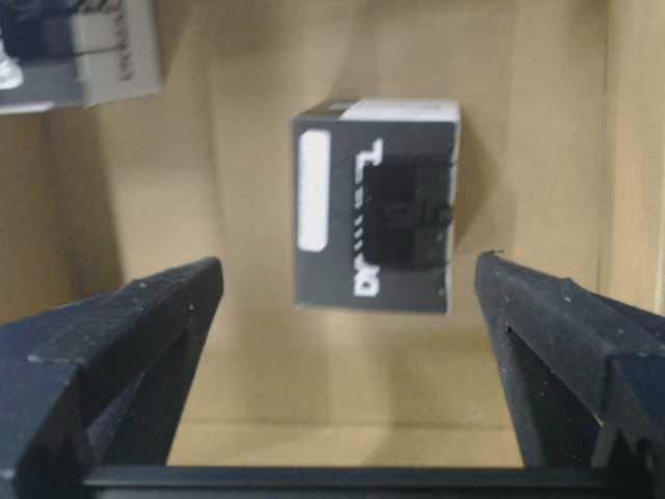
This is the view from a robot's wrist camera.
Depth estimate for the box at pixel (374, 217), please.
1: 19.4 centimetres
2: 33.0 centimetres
1: 19.4 centimetres
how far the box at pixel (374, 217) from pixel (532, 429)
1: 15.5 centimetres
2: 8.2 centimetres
2: 8.2 centimetres
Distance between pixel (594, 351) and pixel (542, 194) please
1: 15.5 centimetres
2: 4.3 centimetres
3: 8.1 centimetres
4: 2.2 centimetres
1: 15.5 centimetres
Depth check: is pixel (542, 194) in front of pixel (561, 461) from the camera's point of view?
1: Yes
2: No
2: No
